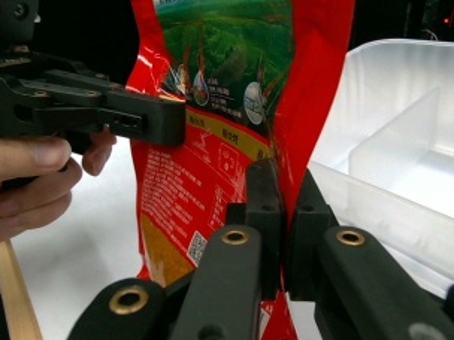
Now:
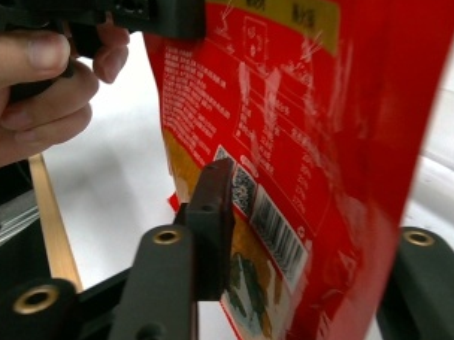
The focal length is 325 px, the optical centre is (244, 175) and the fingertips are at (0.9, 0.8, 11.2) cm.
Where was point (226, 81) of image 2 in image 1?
[201, 181]
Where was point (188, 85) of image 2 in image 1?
[166, 179]
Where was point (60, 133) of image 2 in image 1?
[42, 217]
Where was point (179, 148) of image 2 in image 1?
[156, 230]
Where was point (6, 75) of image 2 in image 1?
[10, 171]
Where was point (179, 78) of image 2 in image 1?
[159, 173]
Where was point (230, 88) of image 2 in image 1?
[205, 187]
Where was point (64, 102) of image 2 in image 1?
[51, 190]
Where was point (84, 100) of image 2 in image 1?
[67, 188]
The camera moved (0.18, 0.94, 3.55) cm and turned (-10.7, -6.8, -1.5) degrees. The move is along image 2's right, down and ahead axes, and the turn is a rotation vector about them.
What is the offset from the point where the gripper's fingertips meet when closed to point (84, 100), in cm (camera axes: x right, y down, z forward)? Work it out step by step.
Same point in image 1: (67, 188)
Lens distortion: small
Corrected for the turn = (67, 188) rotated by (10.7, 6.8, 1.5) degrees = (113, 124)
Parallax in x = 113 - 84 = 29 px
Pixels from centre = 113 - 244 = -131 px
Depth = (focal length * move right - pixels from centre * move ahead) / parallax = (325 * 0.18 - (-131) * 3.55) / 29 = (58.5 - (-465.05)) / 29 = 523.55 / 29 = 18.1 cm
Right of the camera = (x - centre x) * depth / focal length = (84 - 244) * 18.1 / 325 = -8.9 cm
Down from the camera = (y - centre y) * depth / focal length = (100 - 175) * 18.1 / 325 = -4.2 cm
From the fingertips = (right, down, depth) - fingertips = (-8.9, -4.2, 18.1) - (0.9, 0.8, 11.2) = (-9.8, -5.0, 6.9) cm
Between the fingers? no
